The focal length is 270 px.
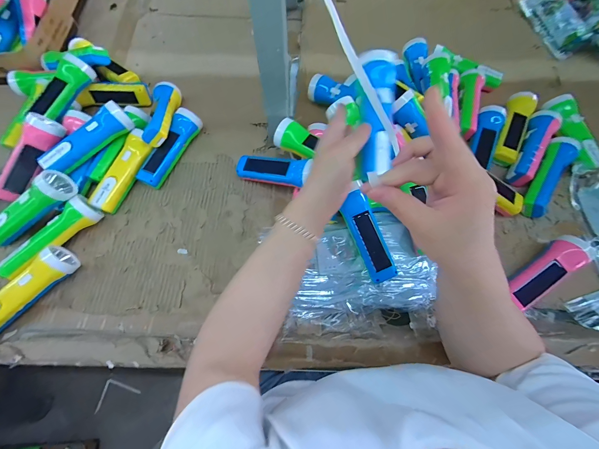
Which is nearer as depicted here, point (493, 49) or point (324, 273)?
point (324, 273)

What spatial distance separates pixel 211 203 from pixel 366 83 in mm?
349

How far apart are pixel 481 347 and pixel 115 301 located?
1.711ft

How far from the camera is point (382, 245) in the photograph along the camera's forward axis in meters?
0.41

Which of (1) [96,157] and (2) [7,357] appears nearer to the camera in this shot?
(2) [7,357]

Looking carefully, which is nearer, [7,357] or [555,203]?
[7,357]

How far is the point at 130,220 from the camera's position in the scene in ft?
1.60

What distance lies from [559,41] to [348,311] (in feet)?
2.61

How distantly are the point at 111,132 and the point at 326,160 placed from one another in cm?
40.6

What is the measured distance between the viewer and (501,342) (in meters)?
0.28

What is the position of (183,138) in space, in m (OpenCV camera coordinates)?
(-0.224, -0.166, 0.514)

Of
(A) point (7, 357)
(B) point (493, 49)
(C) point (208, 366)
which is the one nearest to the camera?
(C) point (208, 366)

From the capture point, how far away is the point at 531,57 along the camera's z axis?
62.6cm

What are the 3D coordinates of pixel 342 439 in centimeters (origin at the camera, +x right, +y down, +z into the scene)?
(3.5, 17.7, 21.8)

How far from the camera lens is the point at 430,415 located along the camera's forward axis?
0.764 feet

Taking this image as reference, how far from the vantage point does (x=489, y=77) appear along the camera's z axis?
0.57 metres

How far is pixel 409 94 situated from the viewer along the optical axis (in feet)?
1.52

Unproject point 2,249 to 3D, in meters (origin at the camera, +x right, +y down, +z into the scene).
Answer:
(-0.533, 0.045, 0.477)

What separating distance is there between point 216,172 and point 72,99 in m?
0.31

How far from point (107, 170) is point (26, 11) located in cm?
40.6

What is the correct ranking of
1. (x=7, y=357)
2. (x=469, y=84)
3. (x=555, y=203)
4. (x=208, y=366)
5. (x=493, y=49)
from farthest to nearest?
1. (x=493, y=49)
2. (x=469, y=84)
3. (x=555, y=203)
4. (x=7, y=357)
5. (x=208, y=366)

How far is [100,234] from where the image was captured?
48.1cm

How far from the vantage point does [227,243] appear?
0.47 metres
